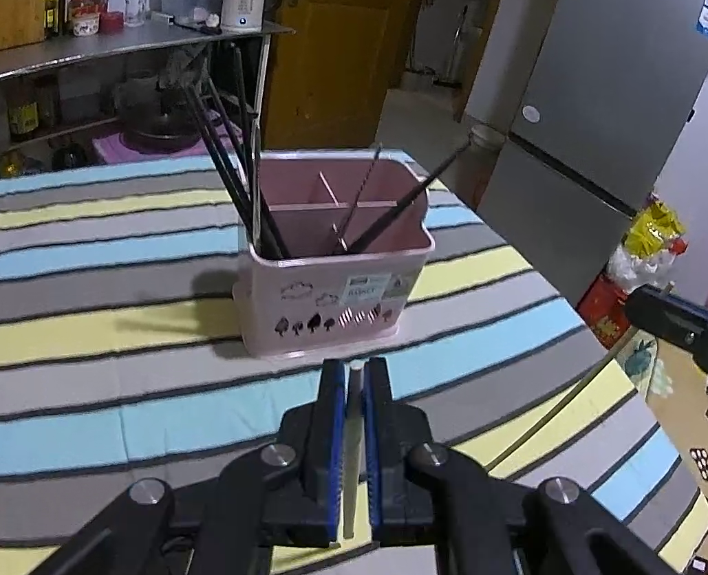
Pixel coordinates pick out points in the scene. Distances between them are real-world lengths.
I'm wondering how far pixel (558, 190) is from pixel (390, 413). 127.8 cm
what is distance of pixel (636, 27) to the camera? 78.9 cm
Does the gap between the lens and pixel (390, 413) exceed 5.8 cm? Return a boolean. true
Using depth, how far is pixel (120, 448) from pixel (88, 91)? 143.0 cm
